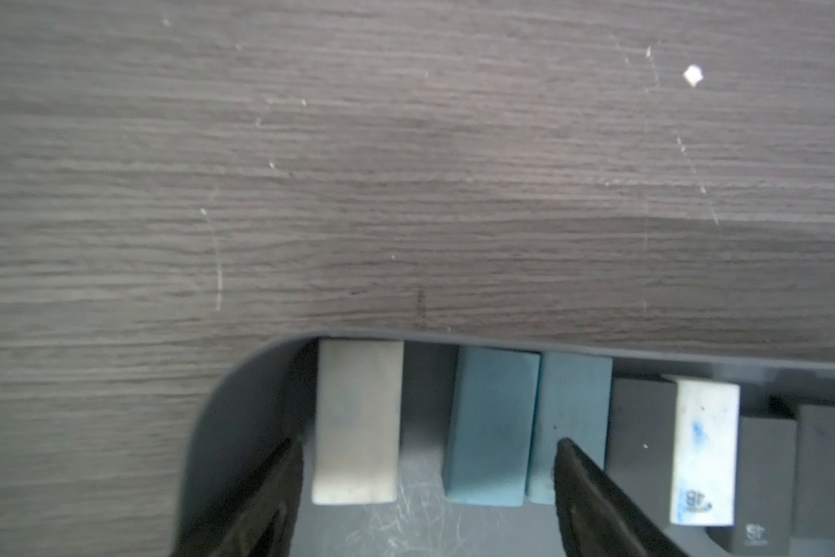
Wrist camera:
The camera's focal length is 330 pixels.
Camera view: the blue eraser located at <495, 387> left or right of the gripper? Answer in a sentence.
Answer:
With the gripper as reference, the blue eraser located at <495, 387> sits to the right.
How far should you strafe to line up with the dark eraser located at <758, 535>? Answer in a sentence.
Answer:
The arm's lateral step to align the jaws with the dark eraser located at <758, 535> is 0.112 metres right.
How far must I push the gripper forward so the fingertips line up with the blue eraser located at <495, 387>? Answer in a sentence.
Answer:
Counting only the direction the gripper points, the blue eraser located at <495, 387> is ahead of the jaw tips by 0.014 metres.
From the tips of the fingers, how far is it to the white eraser located at <340, 391>? Answer in a sentence.
Answer:
The distance from the fingertips to the white eraser located at <340, 391> is 0.033 metres.
What's the depth of the dark eraser located at <758, 535> in this frame? Answer in a sentence.
Answer:
The dark eraser located at <758, 535> sits 0.115 metres from the camera.
Looking at the wrist feed, should the fingers be moved up or down to point at the dark eraser located at <758, 535>? Answer in a sentence.
Answer:
In my own camera frame, to point at the dark eraser located at <758, 535> I have to go down.
